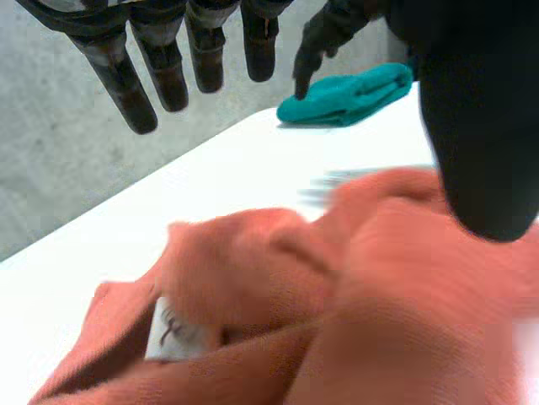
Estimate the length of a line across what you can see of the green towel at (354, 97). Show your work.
Real size ≈ 24.9 cm
Endpoints: (278, 115), (411, 84)
Size in pixels = √((411 - 278)² + (115 - 84)²) = 137 px
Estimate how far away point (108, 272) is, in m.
0.392
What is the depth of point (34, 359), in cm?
29.5
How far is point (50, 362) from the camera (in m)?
0.284
